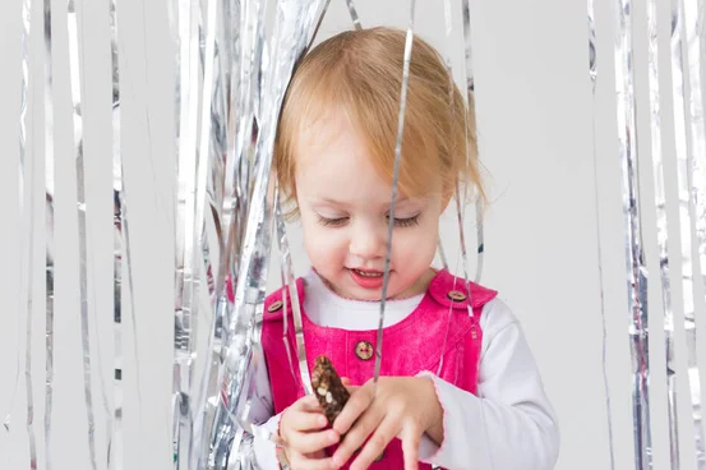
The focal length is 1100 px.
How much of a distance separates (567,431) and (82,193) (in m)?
0.69

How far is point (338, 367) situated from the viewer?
0.90 meters

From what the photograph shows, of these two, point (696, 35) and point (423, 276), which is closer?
point (696, 35)

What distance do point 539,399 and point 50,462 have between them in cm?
38

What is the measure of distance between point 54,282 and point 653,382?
696 mm

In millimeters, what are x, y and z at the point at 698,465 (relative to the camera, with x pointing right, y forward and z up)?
(241, 763, -161)

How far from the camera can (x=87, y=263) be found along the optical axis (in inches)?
32.5

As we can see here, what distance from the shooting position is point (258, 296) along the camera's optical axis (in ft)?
2.57

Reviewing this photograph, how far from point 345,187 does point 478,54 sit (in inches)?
19.6

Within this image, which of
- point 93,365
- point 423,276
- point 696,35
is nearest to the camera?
point 696,35

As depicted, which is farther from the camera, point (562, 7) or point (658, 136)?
point (562, 7)

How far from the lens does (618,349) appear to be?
1.27 metres

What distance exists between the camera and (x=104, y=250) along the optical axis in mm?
1170

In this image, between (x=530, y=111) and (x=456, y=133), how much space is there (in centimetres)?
44

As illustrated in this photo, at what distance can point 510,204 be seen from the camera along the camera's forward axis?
125 centimetres

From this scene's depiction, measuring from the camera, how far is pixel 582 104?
1.29 m

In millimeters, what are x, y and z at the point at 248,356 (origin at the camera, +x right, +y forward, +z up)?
(-75, 789, -88)

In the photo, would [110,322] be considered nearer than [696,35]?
No

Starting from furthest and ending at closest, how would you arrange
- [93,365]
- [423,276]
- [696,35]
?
[93,365], [423,276], [696,35]

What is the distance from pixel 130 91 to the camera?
111cm

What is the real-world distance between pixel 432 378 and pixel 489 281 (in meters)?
0.44

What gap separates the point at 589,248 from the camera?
1.27m

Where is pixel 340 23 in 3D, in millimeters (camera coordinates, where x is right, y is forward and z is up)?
(-13, 1148, 221)
